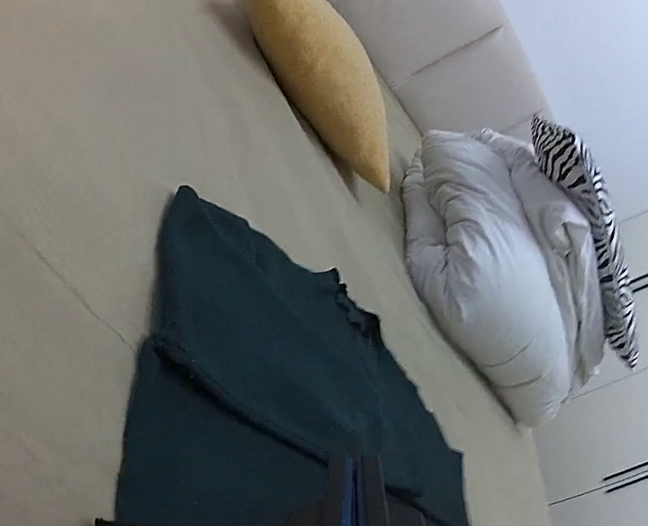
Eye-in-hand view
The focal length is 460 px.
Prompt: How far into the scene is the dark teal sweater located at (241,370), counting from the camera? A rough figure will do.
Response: 11 inches.

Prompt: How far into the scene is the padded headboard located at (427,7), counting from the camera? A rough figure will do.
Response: 62 inches.

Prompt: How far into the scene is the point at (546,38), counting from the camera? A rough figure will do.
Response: 72 inches.

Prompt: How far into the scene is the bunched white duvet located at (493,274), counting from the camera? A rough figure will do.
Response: 29 inches.

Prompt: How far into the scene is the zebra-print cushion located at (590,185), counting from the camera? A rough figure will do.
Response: 29 inches.

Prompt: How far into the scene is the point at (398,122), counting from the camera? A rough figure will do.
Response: 62 inches.

